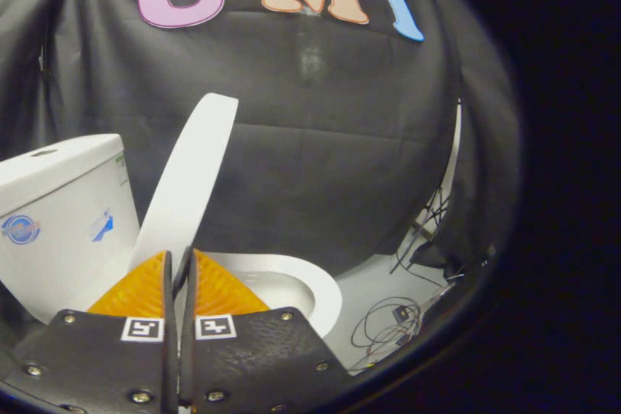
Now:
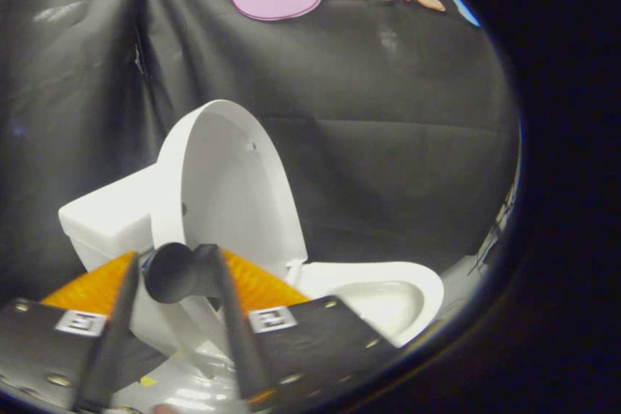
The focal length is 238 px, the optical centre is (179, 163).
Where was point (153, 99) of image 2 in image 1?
[47, 96]
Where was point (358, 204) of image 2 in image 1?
[233, 201]
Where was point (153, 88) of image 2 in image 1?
[48, 85]
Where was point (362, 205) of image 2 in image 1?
[238, 203]
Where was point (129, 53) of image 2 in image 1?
[34, 51]
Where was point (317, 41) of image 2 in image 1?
[206, 49]
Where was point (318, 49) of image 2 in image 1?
[205, 57]
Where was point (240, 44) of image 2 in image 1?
[133, 48]
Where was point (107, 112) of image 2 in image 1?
[1, 105]
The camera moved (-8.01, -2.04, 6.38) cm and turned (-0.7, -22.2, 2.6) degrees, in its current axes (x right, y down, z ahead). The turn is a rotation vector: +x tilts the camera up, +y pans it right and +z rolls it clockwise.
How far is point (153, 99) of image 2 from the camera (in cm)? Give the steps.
In image 1: (47, 96)
Lens distortion: too large to triangulate
Depth by eye: about 66.5 cm
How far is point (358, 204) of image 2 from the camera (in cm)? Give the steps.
In image 1: (233, 201)
Lens distortion: too large to triangulate
Depth by eye: about 52.7 cm
